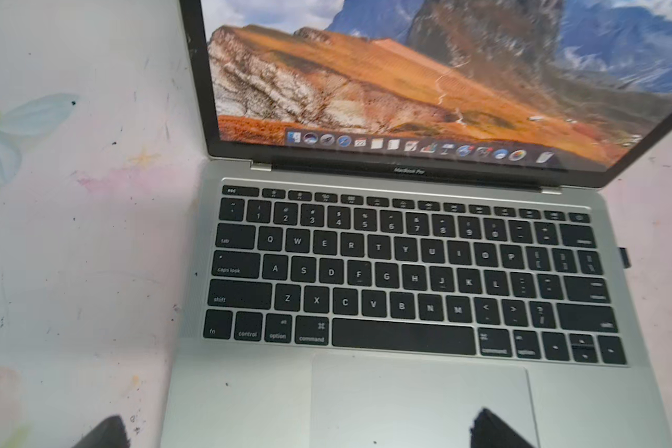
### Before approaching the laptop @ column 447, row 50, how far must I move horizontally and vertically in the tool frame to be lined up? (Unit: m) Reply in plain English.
To center the laptop @ column 447, row 50 on the tool axis, the gripper moves 0.082 meters to the right and 0.079 meters up.

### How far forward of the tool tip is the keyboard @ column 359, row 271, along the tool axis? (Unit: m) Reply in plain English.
0.136 meters more.

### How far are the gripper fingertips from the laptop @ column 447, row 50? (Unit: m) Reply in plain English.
I'd put it at 0.188 meters.

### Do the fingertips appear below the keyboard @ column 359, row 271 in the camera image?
Yes.

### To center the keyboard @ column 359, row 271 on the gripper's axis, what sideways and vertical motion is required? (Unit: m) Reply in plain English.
You'd move 0.042 meters to the right and 0.049 meters down.

